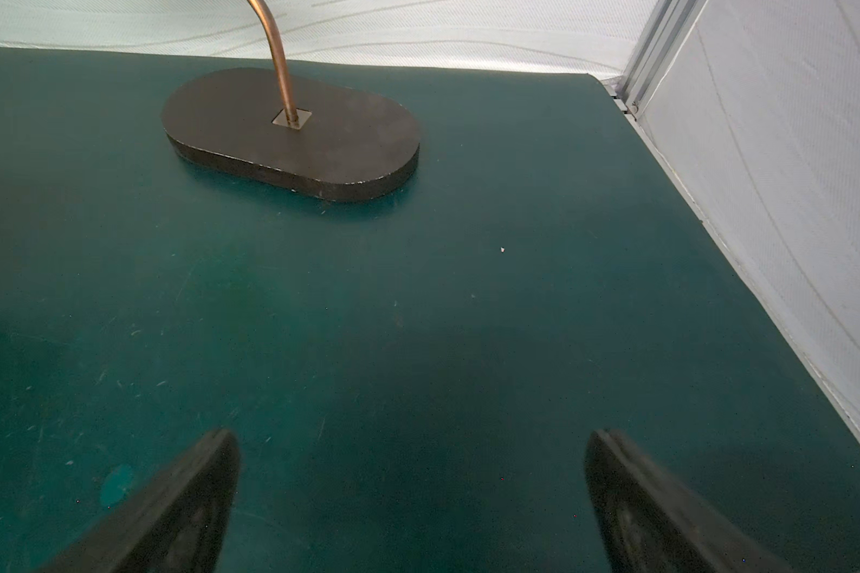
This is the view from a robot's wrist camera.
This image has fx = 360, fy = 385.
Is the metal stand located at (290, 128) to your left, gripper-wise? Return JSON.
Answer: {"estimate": true}
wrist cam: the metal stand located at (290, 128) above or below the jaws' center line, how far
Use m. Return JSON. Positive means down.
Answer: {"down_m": -0.032}
